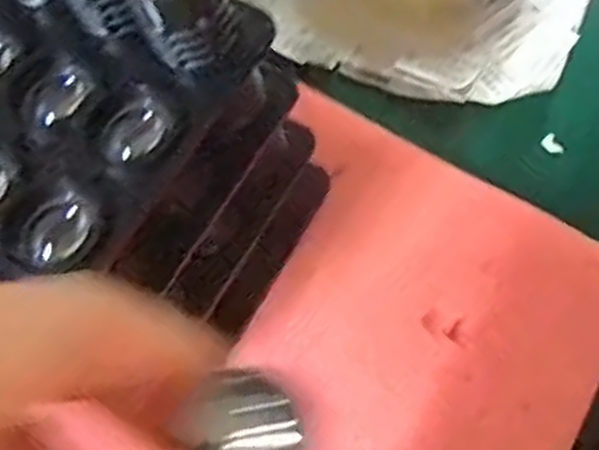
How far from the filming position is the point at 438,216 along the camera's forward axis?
0.955 ft

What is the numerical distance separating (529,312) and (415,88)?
0.380 feet

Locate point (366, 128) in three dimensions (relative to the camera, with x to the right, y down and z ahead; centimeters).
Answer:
(2.9, -4.2, 31.5)

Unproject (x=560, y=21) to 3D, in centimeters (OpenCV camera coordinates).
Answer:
(12.5, -9.7, 32.7)

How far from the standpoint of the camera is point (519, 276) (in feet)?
0.902

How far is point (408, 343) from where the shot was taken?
0.905ft

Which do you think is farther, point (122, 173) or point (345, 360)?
point (345, 360)

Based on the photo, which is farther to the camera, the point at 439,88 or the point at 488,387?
the point at 439,88

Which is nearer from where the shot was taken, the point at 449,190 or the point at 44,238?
the point at 44,238

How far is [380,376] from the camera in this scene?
0.272 meters

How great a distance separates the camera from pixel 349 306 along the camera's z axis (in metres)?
0.283

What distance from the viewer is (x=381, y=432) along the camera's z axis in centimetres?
26.3

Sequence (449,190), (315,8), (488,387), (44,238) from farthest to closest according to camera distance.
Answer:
1. (315,8)
2. (449,190)
3. (488,387)
4. (44,238)

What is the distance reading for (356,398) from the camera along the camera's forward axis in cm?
26.9

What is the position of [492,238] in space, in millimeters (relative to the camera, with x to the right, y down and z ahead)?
(76, 6, 282)

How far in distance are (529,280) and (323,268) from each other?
8.0 centimetres

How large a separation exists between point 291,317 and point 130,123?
103 mm

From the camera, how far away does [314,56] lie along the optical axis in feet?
1.124

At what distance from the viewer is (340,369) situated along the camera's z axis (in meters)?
0.274

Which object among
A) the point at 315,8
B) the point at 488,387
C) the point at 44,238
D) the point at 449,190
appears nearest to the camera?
the point at 44,238

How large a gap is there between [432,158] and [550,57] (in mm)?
80

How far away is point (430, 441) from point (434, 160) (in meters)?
0.110

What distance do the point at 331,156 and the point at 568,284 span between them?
112mm
